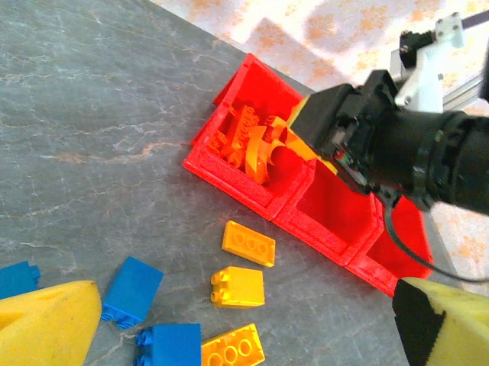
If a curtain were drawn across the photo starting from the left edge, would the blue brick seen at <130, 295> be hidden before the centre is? yes
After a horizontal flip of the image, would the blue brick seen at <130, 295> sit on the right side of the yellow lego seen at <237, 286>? yes
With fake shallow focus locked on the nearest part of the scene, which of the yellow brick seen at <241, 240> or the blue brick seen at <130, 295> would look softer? the yellow brick
